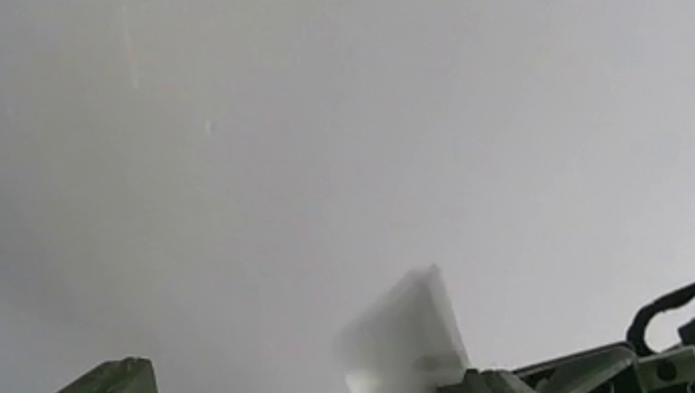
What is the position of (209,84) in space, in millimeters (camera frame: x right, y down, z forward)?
(-103, -83, 655)

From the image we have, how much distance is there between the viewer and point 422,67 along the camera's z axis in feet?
2.239

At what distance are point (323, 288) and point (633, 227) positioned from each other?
0.904ft

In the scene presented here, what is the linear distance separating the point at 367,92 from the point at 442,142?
7.5 cm

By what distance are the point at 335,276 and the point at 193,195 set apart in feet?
0.438

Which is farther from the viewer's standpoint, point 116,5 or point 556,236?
point 556,236

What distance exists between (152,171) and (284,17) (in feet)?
0.501

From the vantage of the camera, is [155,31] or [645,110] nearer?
[155,31]

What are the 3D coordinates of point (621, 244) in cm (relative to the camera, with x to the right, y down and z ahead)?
(23.8, 4.2, 75.7)

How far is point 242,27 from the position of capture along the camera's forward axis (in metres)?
0.649

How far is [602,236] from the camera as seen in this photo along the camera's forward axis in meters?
0.751

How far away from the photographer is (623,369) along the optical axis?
257 mm

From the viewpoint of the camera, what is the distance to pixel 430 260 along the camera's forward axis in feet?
2.382

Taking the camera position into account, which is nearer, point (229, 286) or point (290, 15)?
point (290, 15)

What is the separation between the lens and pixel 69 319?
2.242ft

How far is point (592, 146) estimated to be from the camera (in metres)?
0.727

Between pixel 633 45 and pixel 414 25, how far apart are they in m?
0.185

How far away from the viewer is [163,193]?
0.671 m

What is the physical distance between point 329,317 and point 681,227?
0.321 metres

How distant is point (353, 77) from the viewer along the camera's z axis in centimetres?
67.4

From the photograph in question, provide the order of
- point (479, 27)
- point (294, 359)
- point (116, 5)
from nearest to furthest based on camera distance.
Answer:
point (116, 5) < point (479, 27) < point (294, 359)

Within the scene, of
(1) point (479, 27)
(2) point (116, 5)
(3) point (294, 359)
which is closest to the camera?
(2) point (116, 5)

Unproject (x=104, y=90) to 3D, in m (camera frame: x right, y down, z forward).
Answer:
(-0.178, -0.077, 0.642)
